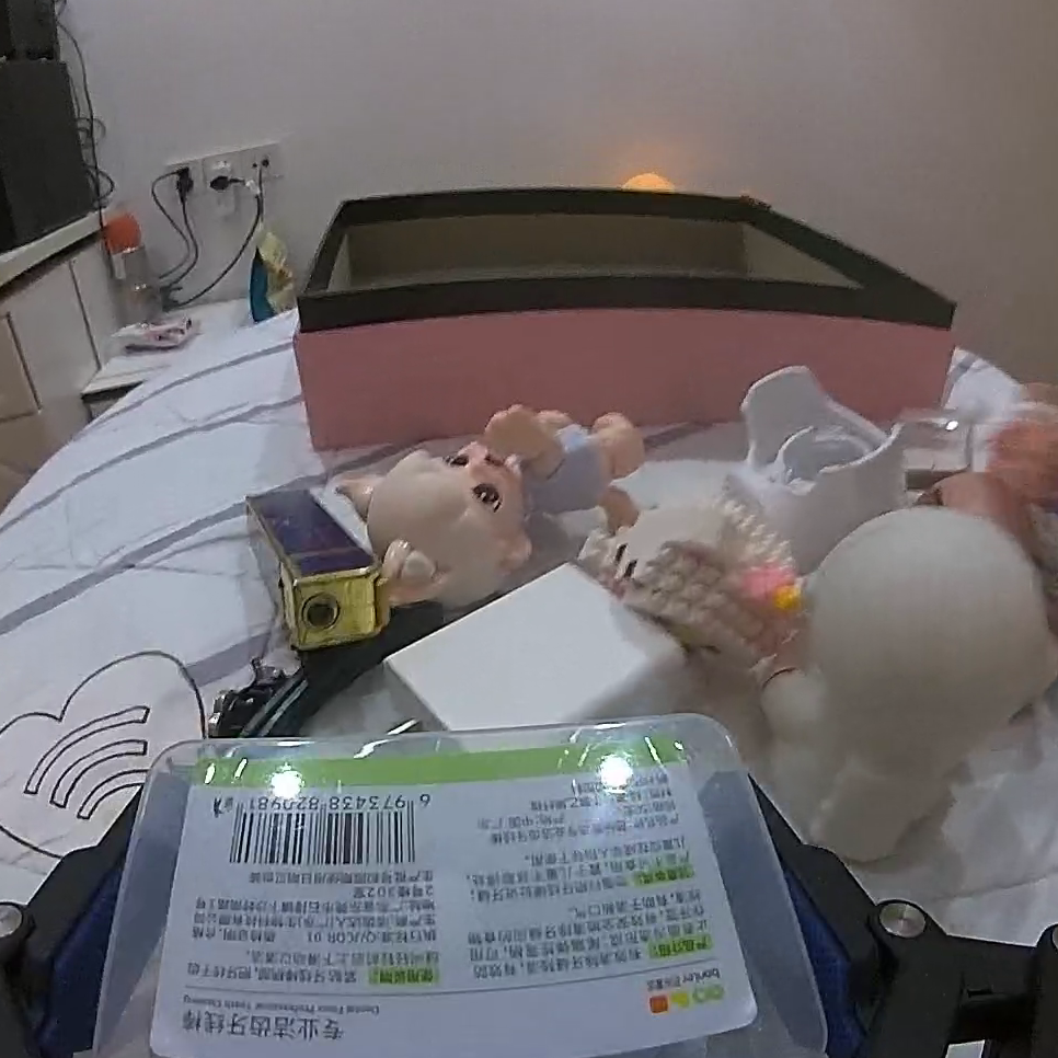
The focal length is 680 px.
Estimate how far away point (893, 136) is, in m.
1.025
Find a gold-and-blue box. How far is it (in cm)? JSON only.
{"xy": [318, 574], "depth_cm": 13.4}
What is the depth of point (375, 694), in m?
0.144
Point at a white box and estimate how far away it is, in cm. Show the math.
Position in the image: (537, 662)
Edges: (389, 659), (668, 635)
Span in pixels = √((668 − 389)² + (659 − 635)²) = 280 px
Real span ≈ 5.4 cm
Distance = focal length × real span / span in pixels = 680 × 5.4 / 280 = 13.1 cm
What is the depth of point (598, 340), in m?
0.215
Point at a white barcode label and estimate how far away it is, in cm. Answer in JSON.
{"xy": [460, 924], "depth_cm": 7.3}
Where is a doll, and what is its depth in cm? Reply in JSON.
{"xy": [471, 508], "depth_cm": 15.2}
